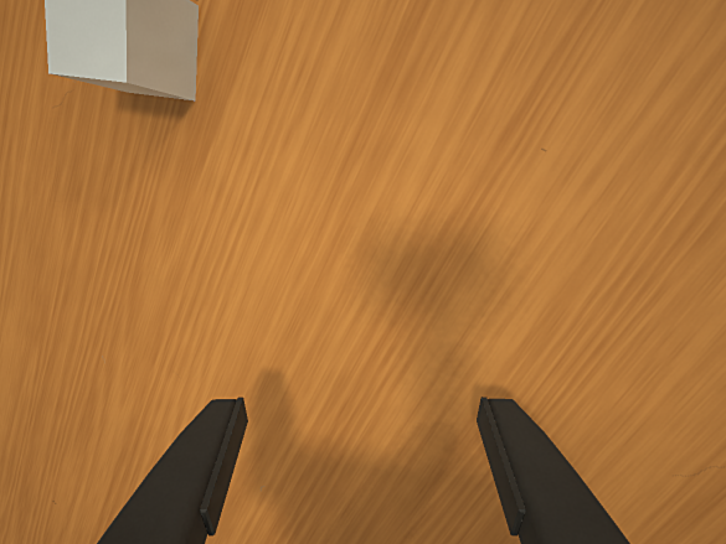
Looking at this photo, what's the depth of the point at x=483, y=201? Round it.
It's about 5 in away.
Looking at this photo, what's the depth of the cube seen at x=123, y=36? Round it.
It's about 4 in away.
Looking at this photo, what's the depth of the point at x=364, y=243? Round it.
It's about 5 in away.
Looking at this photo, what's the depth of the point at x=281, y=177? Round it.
It's about 5 in away.
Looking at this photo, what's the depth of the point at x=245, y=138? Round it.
It's about 5 in away.
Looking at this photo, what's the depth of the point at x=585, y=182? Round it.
It's about 4 in away.
